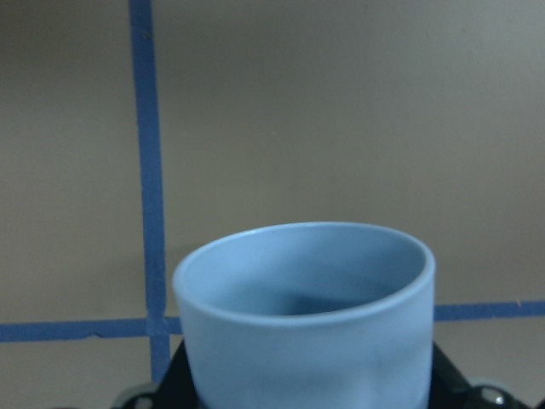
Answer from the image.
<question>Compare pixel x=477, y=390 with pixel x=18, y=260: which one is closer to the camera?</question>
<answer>pixel x=477, y=390</answer>
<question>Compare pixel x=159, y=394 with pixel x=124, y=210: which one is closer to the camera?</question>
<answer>pixel x=159, y=394</answer>
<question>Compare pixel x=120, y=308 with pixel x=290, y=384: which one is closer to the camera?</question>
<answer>pixel x=290, y=384</answer>
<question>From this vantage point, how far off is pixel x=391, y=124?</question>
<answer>20.6cm</answer>
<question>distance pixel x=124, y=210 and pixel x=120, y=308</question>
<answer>5.1cm</answer>
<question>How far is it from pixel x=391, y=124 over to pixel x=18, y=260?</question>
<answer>19.8cm</answer>
